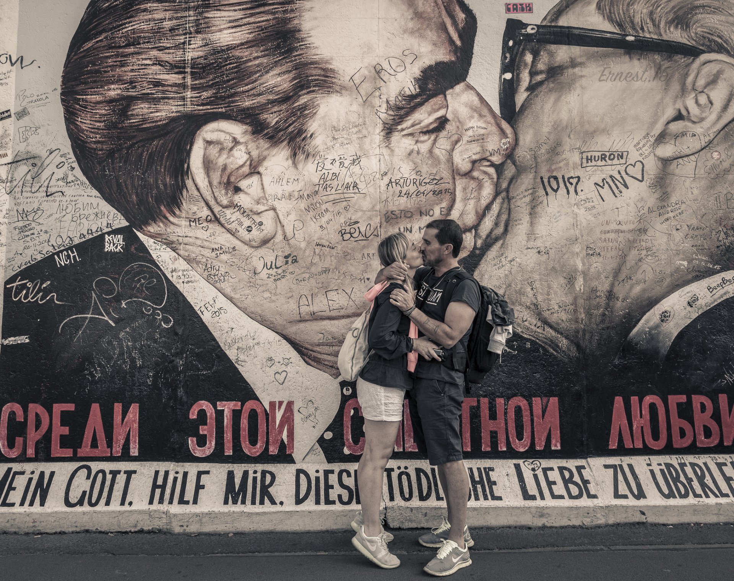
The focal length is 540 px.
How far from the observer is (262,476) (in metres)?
4.04

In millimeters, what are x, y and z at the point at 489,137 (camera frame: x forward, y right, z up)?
(4598, 1054, 1310)

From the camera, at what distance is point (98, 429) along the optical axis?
4168 mm

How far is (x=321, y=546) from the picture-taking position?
346 cm

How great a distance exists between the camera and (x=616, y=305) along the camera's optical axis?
14.7 feet

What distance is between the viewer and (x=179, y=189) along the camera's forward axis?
4.52 m

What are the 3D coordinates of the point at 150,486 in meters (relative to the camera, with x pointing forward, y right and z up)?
(3.92, -1.59, -1.43)

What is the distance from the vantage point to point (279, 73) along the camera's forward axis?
460cm

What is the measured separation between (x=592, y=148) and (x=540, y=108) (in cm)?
56

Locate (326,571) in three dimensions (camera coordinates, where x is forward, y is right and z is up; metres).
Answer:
(3.08, -0.23, -1.61)

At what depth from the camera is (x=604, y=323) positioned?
4.46m

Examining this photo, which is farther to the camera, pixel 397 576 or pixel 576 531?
pixel 576 531

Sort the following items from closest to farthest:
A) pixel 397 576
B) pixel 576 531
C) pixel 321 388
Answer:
pixel 397 576 < pixel 576 531 < pixel 321 388

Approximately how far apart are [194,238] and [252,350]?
1060 mm

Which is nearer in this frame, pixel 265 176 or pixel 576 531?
pixel 576 531

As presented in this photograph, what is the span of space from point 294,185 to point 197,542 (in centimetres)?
278

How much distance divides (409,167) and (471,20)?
1428mm

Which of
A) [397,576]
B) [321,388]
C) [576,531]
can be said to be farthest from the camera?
[321,388]

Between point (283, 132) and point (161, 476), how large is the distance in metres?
2.91

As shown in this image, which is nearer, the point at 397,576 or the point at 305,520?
the point at 397,576

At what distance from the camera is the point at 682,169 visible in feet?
15.1

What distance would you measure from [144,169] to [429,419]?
3.17 meters

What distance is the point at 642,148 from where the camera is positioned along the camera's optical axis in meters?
4.60
